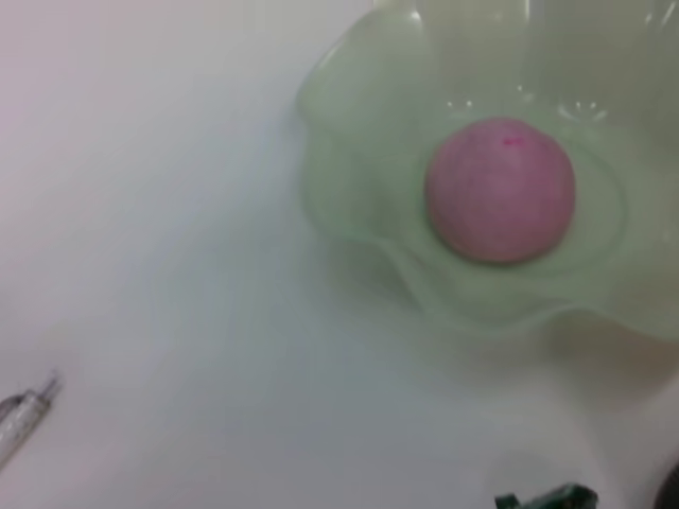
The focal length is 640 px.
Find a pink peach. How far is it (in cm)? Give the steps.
Position in the image: (499, 188)
Edge pixels: (425, 191), (575, 191)
Apparent size = 575 - 425 = 150 px
Real size ≈ 6.5 cm
Distance from the camera = focal length * real size / apparent size = 640 * 6.5 / 150 = 27.7 cm
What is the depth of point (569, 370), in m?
0.264
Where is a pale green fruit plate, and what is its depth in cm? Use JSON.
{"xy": [340, 158], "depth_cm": 29.2}
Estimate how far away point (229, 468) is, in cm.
24.9
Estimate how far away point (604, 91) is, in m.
0.336
